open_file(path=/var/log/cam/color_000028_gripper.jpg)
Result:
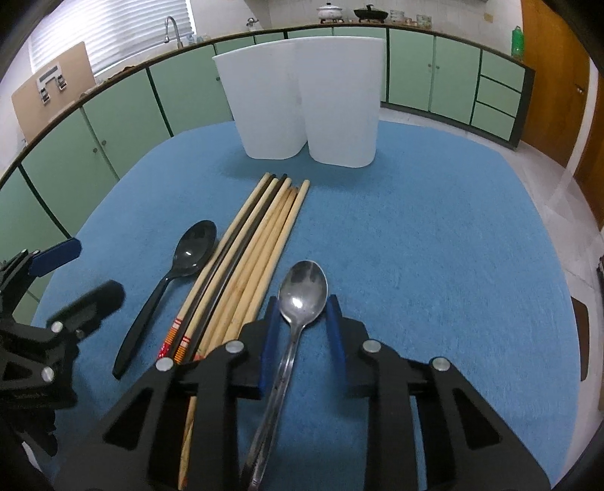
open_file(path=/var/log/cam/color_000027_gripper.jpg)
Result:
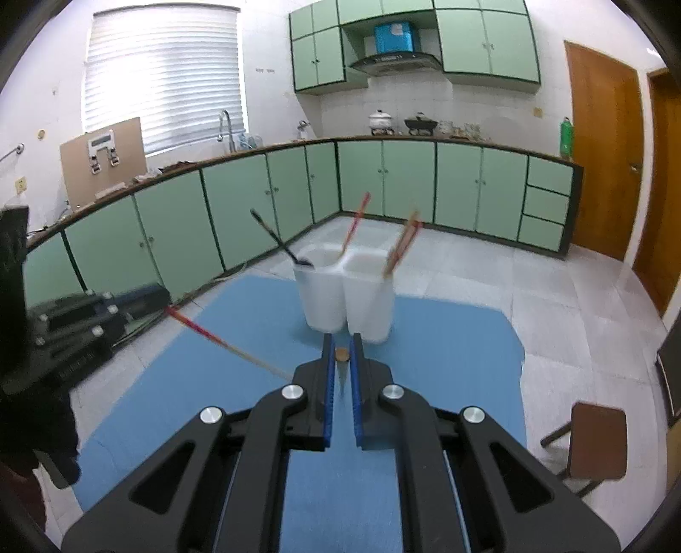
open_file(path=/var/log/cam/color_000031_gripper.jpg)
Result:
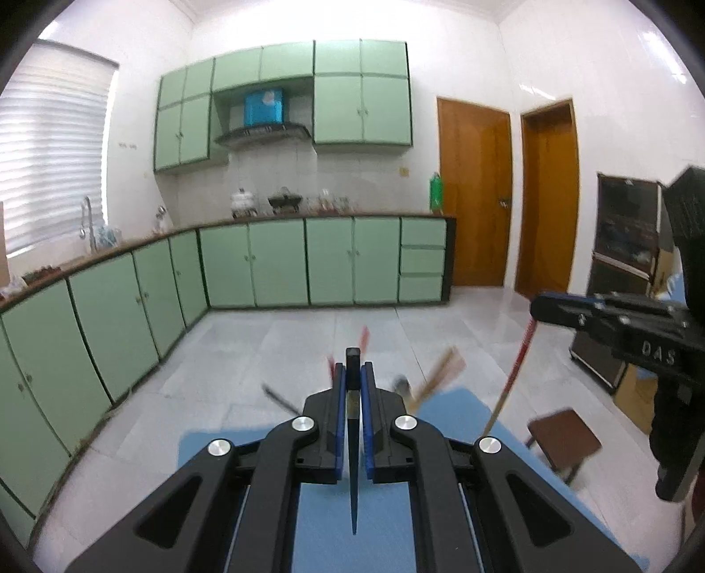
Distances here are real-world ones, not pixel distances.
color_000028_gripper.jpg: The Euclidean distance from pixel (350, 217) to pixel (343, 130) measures 8 cm.
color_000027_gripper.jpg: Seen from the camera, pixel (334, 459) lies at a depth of 24 cm.
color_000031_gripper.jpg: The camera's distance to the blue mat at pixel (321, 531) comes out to 24 cm.
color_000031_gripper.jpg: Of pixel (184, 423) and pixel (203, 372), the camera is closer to pixel (184, 423).
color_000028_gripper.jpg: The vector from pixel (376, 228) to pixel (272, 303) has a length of 9 cm.
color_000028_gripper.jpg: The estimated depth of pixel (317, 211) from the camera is 17 cm.
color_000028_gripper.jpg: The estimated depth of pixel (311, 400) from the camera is 10 cm.
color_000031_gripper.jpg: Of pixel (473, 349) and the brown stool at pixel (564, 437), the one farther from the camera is pixel (473, 349).
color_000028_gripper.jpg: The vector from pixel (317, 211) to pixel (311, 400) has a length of 13 cm.
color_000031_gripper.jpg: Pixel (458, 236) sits 259 cm from the camera.
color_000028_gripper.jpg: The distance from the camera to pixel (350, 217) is 17 cm.
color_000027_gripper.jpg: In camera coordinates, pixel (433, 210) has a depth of 200 cm.
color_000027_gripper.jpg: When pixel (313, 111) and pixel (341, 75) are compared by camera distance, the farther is pixel (313, 111).
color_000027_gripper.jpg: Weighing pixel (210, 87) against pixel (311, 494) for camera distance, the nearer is pixel (311, 494).
